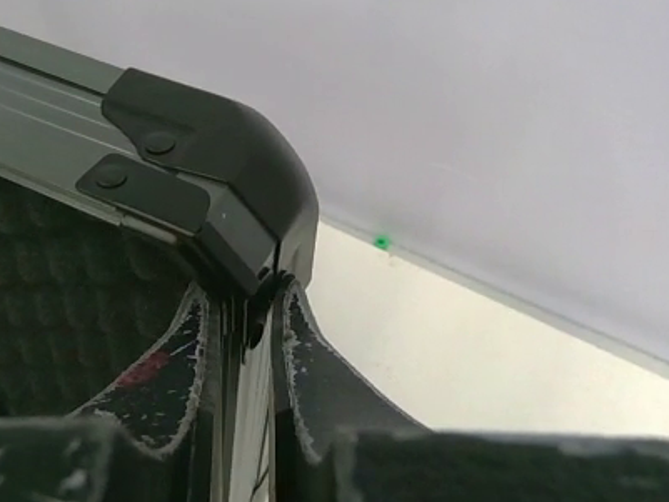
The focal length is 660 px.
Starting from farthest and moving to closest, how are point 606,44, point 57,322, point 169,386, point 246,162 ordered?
1. point 606,44
2. point 57,322
3. point 246,162
4. point 169,386

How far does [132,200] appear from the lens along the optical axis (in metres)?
0.117

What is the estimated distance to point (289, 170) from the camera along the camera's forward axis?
0.135 meters

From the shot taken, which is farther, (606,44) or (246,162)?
(606,44)

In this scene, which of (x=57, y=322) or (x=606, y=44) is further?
(x=606, y=44)

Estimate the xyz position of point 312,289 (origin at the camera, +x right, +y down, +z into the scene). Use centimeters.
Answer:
(-1.4, 2.3, 40.2)

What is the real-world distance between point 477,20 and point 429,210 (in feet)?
0.456

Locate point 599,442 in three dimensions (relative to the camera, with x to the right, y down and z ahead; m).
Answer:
(0.014, 0.010, 0.036)

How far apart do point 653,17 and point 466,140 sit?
110 mm

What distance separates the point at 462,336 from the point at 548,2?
19.9 centimetres

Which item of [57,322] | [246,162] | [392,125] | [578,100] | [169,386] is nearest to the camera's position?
[169,386]

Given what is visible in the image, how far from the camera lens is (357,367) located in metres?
0.379

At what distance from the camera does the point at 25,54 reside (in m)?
0.137

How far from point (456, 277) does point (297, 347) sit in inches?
12.88

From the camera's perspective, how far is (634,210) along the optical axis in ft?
1.088

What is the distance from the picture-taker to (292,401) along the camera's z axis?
0.273 feet

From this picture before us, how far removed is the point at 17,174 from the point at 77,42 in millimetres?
351

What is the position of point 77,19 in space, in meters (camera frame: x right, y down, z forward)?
(-0.169, -0.153, 0.406)

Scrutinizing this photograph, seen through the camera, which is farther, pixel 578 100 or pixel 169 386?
pixel 578 100

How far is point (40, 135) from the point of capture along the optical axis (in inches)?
4.89

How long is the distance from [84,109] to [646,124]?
0.811 feet

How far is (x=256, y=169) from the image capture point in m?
0.127

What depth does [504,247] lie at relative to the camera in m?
0.396
